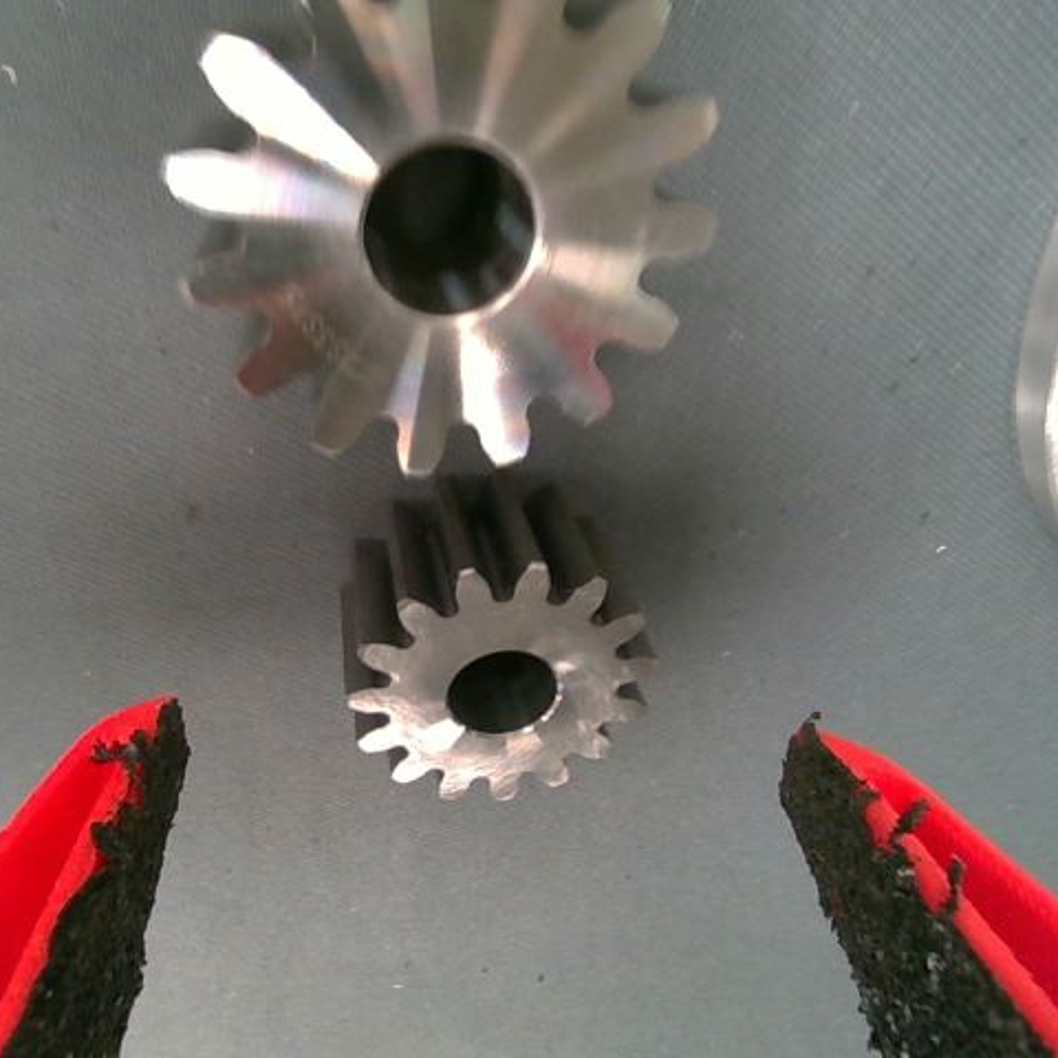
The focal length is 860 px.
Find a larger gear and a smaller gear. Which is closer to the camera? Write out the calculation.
Larger gear: at (446, 221), depth ≈ 10.8 cm
Smaller gear: at (497, 675), depth ≈ 12.8 cm
Depths: 10.8 < 12.8
Answer: larger gear
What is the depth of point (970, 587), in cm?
15.3
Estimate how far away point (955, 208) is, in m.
0.114
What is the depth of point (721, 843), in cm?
18.5
